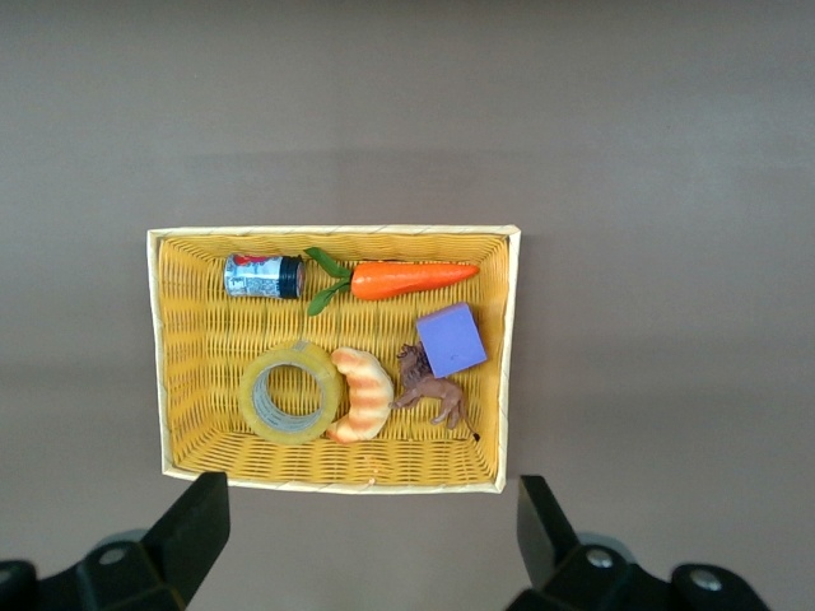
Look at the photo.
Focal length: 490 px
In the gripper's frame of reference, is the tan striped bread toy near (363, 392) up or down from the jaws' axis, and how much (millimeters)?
Down: 82mm
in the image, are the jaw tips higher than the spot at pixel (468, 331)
No
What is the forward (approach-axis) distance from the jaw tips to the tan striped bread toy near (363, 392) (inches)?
15.3in
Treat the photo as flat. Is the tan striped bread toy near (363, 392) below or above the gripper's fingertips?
Above
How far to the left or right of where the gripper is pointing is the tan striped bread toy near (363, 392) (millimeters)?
Left: 39mm
